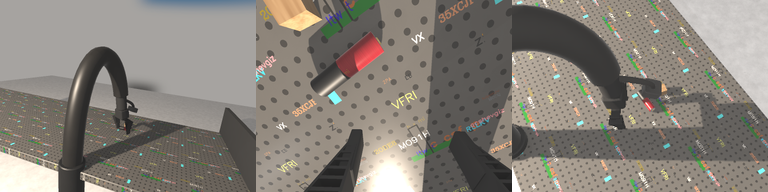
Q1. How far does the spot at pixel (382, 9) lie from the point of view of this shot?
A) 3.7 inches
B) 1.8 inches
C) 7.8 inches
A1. A

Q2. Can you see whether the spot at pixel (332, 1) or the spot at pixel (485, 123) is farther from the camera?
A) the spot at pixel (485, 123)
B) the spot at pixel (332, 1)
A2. A

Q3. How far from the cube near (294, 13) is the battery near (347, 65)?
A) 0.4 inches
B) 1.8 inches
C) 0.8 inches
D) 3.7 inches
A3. B

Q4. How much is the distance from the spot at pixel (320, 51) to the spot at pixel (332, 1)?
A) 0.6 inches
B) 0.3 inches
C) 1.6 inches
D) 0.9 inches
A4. C

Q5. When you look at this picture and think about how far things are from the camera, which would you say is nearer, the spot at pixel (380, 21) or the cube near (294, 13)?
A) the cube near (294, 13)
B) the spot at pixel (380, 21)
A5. A

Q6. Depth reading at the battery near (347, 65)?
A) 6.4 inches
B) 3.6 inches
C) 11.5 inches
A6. B

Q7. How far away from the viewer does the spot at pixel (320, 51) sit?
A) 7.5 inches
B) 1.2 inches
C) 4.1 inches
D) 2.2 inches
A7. C

